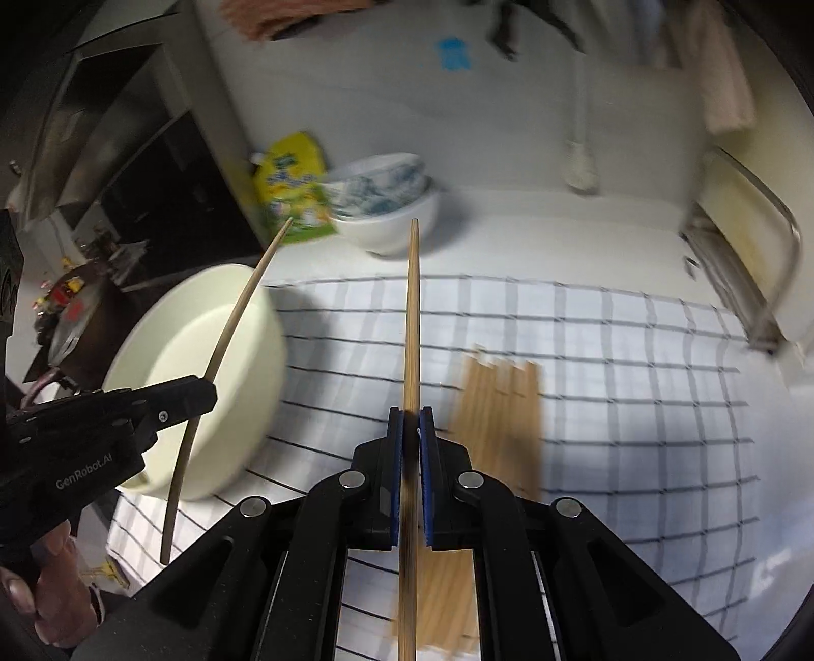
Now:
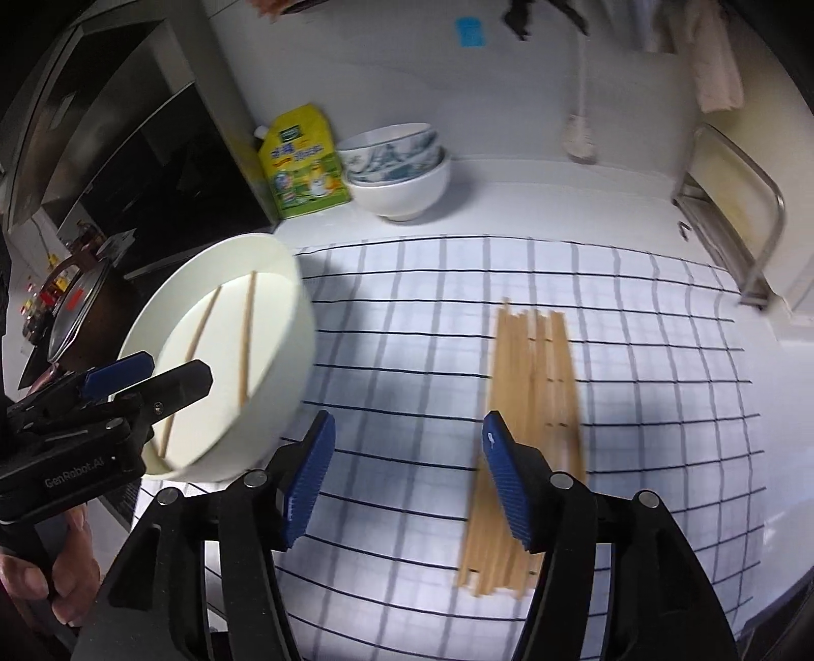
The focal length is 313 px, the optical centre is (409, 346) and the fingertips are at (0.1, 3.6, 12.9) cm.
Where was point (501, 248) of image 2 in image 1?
[480, 289]
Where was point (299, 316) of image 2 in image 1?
[260, 354]
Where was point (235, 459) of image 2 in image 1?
[197, 484]
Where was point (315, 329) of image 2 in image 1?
[286, 364]
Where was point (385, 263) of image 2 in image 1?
[359, 301]
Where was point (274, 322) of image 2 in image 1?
[239, 356]
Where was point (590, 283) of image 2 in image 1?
[575, 330]
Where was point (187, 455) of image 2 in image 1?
[161, 471]
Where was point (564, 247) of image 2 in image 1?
[548, 289]
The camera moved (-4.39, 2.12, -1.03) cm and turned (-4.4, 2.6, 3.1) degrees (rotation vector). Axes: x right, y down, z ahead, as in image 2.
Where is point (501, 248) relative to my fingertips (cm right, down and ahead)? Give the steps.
In image 1: (480, 289)
Lens distortion: too large to triangulate
Depth by eye ≈ 30.5 cm
Right of the camera ≈ 9.7 cm
Down from the camera ≈ -10.2 cm
Offset = (right, down, depth) − fingertips = (9.7, -10.2, 30.5) − (0.1, 3.6, 12.9) = (9.6, -13.8, 17.6) cm
Between the fingers? no
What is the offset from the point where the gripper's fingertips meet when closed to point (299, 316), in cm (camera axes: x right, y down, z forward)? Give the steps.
In image 1: (260, 354)
Lens distortion: too large to triangulate
Depth by eye ≈ 23.9 cm
Right of the camera ≈ -8.8 cm
Down from the camera ≈ -2.4 cm
Offset = (right, down, depth) − fingertips = (-8.8, -2.4, 23.9) − (0.1, 3.6, 12.9) = (-8.9, -6.0, 11.0) cm
Between the fingers? no
